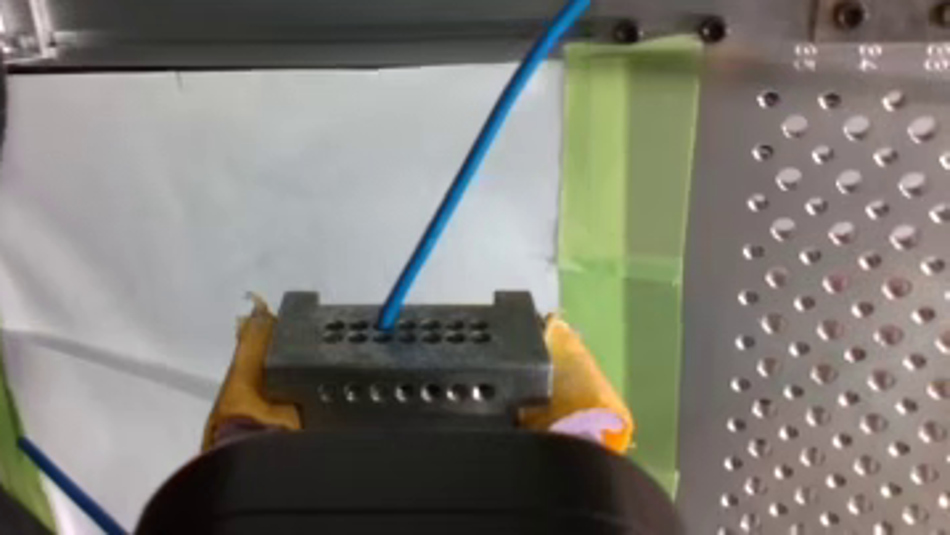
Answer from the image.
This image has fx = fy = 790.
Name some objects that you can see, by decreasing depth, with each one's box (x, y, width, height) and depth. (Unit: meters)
- perforated metal plate: [680, 45, 270, 487]; 0.321 m
- green tape: [558, 40, 143, 453]; 0.310 m

